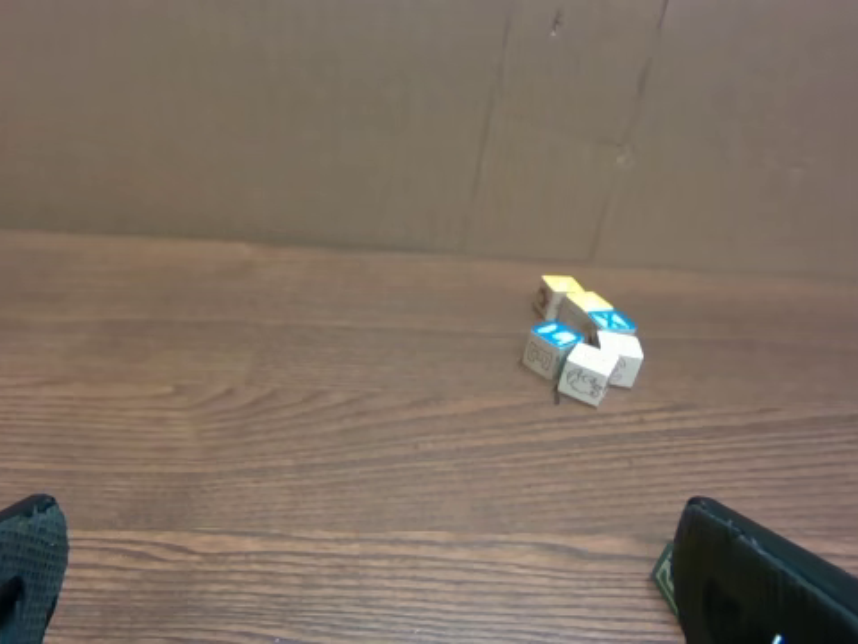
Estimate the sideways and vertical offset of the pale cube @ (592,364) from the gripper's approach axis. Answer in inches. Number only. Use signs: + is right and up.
[6.3, -5.2]
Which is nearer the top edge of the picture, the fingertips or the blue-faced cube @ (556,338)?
the blue-faced cube @ (556,338)
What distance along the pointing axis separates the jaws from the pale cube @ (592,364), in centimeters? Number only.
28.0
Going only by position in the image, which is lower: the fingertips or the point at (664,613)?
the point at (664,613)
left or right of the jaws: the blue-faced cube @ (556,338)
right
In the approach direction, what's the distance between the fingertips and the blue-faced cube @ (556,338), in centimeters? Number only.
31.0
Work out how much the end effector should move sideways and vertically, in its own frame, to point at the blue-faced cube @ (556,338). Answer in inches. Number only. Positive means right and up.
[5.6, -5.0]
